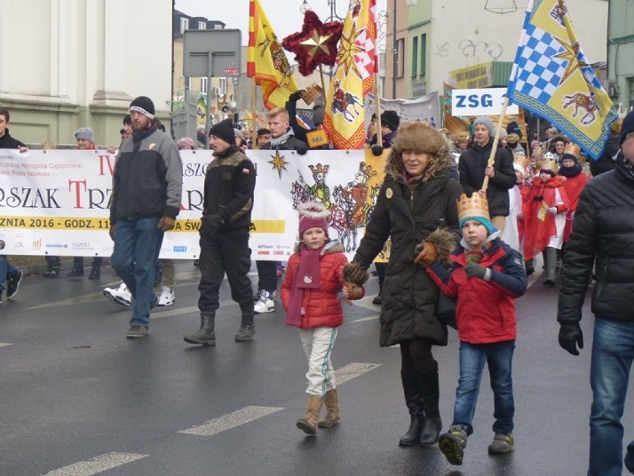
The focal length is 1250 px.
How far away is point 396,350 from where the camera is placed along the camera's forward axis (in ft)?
33.4

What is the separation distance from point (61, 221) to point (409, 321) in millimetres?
8886

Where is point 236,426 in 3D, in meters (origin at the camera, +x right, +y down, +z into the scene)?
(-0.47, 1.11, 7.39)

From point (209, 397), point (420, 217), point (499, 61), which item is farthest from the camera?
point (499, 61)

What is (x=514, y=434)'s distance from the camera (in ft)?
23.6

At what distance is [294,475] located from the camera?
6.32 m

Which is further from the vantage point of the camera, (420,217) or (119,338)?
(119,338)

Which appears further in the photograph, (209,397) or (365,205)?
(365,205)

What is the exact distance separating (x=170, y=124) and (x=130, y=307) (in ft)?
44.7

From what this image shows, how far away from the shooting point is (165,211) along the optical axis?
10.9 metres

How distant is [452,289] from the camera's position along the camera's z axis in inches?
266

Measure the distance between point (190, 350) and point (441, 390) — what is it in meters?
2.59

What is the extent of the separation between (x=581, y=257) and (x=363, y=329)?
19.3 feet

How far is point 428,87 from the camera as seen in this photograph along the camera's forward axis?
66.0 metres

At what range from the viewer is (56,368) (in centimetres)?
943

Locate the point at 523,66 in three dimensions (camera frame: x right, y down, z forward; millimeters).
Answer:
(1462, -1217, 8893)

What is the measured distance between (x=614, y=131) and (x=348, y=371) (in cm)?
647

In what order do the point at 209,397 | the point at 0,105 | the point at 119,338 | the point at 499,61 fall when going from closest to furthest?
1. the point at 209,397
2. the point at 119,338
3. the point at 0,105
4. the point at 499,61

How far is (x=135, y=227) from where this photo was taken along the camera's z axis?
11.1 m

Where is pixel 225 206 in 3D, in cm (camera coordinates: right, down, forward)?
(-77, -27, 1060)

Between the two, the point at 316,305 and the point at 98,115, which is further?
the point at 98,115

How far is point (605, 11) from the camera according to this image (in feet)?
212

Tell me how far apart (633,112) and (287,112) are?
762 centimetres
